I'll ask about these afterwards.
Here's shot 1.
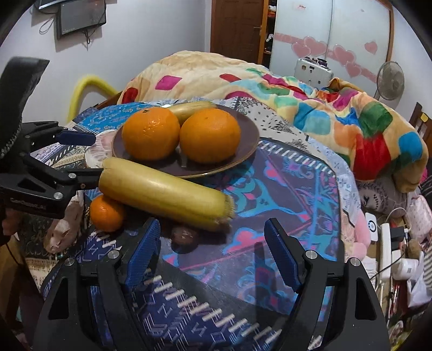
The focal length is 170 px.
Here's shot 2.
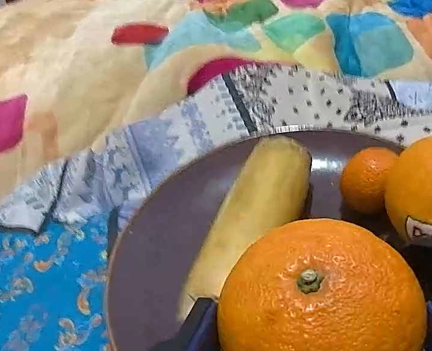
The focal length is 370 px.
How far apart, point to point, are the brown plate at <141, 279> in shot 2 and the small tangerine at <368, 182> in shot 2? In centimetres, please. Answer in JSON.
{"estimate_cm": 12.2}
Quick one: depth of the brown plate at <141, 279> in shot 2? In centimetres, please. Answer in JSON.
{"estimate_cm": 18.0}
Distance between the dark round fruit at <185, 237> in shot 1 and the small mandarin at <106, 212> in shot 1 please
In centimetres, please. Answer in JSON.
{"estimate_cm": 6.8}
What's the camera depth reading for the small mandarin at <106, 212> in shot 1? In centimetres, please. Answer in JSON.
{"estimate_cm": 11.5}
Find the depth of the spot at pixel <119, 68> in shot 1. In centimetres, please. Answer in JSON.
{"estimate_cm": 107.1}
